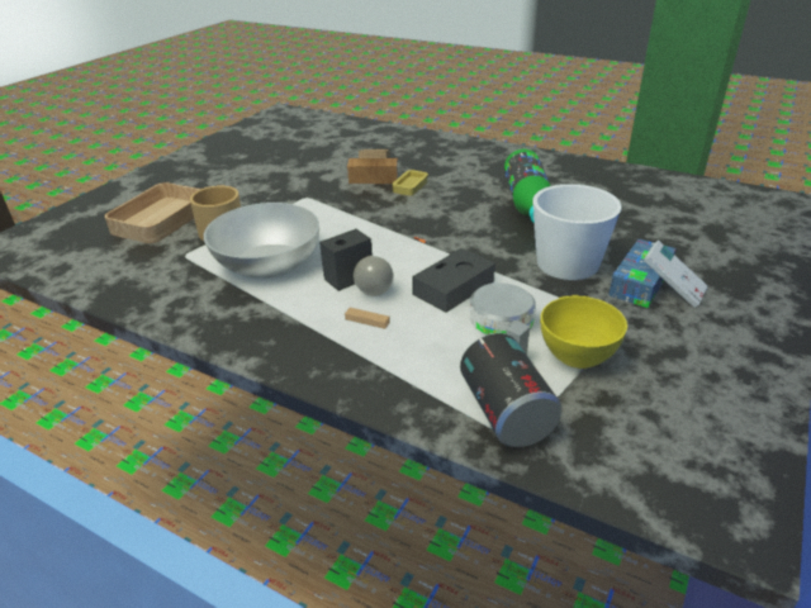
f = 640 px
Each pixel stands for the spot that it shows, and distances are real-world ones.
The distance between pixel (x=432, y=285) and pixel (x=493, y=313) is 4 inches.
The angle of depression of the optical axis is 35 deg.
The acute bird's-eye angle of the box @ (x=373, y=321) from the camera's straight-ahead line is 66 deg.
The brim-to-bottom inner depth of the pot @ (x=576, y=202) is 4 inches.
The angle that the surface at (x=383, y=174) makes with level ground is 90 deg.
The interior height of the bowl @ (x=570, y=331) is 2 inches.
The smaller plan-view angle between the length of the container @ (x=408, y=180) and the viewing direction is 27 deg.
